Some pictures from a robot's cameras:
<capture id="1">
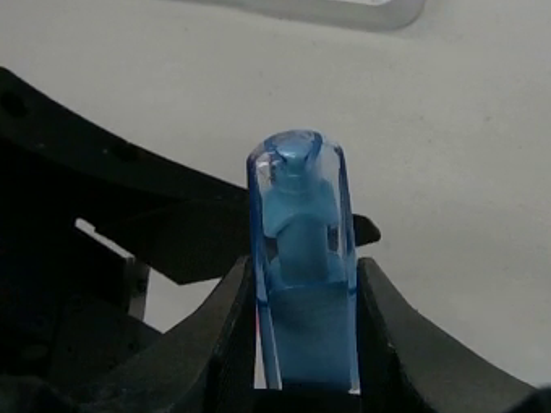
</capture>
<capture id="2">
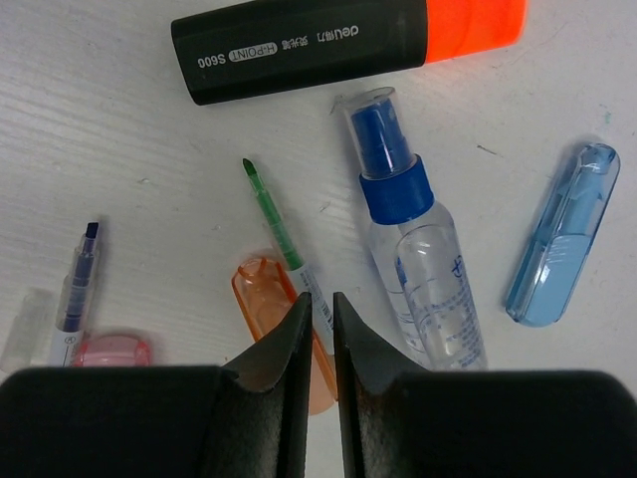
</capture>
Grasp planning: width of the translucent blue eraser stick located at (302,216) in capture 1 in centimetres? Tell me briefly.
Approximately 2.2 cm.
